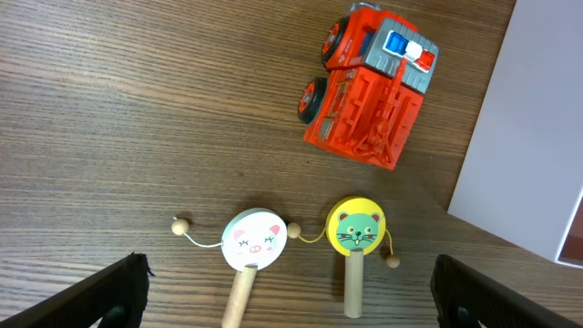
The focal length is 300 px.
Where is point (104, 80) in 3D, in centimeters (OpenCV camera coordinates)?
(-12.2, -5.5, 19.1)

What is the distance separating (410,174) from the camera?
0.25m

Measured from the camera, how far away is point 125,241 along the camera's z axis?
0.21m

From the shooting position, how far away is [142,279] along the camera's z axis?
0.09 meters

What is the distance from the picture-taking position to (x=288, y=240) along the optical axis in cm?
23.8

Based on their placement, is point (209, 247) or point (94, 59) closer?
point (94, 59)

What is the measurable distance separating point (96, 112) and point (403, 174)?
0.23m

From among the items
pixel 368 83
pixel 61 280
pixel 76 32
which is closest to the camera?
pixel 368 83

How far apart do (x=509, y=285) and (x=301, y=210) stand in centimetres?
23.8

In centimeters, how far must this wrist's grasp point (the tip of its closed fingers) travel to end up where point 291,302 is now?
17.4

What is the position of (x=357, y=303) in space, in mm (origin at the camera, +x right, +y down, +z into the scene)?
(54, 114, 241)

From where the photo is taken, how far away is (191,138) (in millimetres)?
208

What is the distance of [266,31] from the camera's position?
0.675 ft

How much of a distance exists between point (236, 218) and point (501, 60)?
24.5 cm

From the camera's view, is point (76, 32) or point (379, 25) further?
point (76, 32)

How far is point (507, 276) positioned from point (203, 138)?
320 mm

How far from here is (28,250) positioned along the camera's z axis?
0.20 meters

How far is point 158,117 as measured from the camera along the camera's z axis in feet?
0.66

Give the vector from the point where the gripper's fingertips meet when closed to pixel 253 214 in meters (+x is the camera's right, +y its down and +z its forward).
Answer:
(-0.026, 0.001, 0.113)

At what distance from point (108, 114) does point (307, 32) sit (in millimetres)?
147

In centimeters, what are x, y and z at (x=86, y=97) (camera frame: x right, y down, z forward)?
(-13.4, -4.3, 19.1)

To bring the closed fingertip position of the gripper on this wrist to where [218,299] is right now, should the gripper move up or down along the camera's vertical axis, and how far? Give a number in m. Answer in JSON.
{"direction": "down", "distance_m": 0.074}

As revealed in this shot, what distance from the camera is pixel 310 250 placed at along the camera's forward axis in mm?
243

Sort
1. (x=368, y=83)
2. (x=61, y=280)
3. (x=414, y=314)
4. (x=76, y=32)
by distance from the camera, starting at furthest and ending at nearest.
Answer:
(x=414, y=314) > (x=61, y=280) > (x=76, y=32) > (x=368, y=83)

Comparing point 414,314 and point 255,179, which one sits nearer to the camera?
point 255,179

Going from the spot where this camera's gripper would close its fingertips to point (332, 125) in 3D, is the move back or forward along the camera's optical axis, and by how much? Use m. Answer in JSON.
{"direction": "forward", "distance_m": 0.068}

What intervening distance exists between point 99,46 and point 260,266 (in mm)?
186
